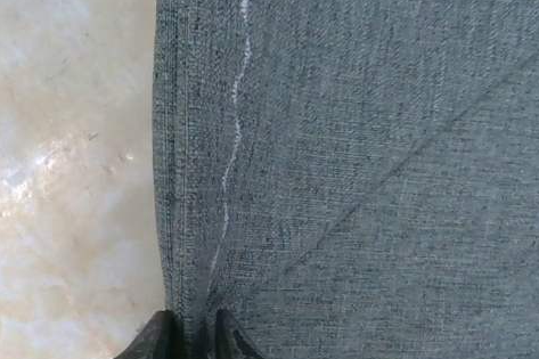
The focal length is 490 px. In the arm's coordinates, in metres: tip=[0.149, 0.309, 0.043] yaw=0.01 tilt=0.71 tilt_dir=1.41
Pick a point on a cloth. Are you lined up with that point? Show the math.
Cloth: pixel (423, 125)
Going straight down, the gripper lands at: (187, 302)
Offset right in the image ≈ 0.086 m
Offset up in the image ≈ 0.060 m
Image right, in the arm's axes = (cos(yaw), sin(yaw)) = (cos(0.01), sin(0.01)) = (1.000, 0.010)
Image up, in the arm's axes = (-sin(yaw), cos(yaw)) = (-0.010, 1.000)
Move = offset right × image right + offset up × image up = 0.086 × (1.000, 0.010) + 0.060 × (-0.010, 1.000) = (0.085, 0.061) m
Goal = tip + move = (0.149, 0.309) + (0.085, 0.061) = (0.234, 0.370) m
Length of the move = √(0.085² + 0.061²) = 0.105 m
Lined up (within 0.02 m)? 0.105 ≥ 0.02, so no
